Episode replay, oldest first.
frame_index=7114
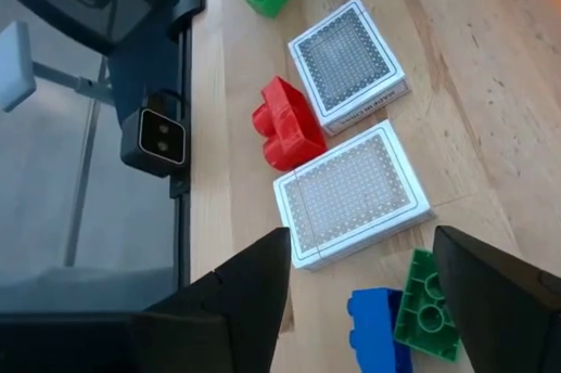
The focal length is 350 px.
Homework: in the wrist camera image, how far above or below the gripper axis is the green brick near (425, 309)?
down 6.4 cm
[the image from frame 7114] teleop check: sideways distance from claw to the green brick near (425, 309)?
right 3.8 cm
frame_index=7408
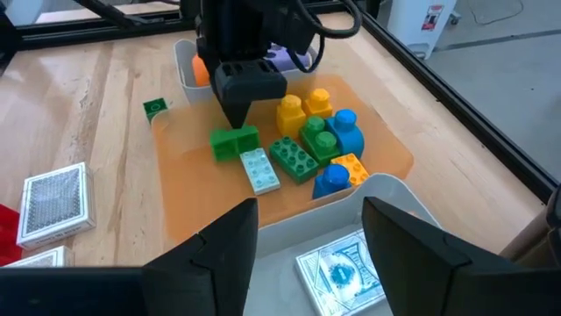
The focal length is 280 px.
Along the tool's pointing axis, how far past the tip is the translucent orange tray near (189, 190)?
about 21.7 cm
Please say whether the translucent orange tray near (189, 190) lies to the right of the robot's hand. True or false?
false
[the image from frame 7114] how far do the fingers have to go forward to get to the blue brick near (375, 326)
about 3.8 cm
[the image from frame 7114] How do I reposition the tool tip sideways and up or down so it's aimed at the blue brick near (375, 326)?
right 1.3 cm / down 7.2 cm
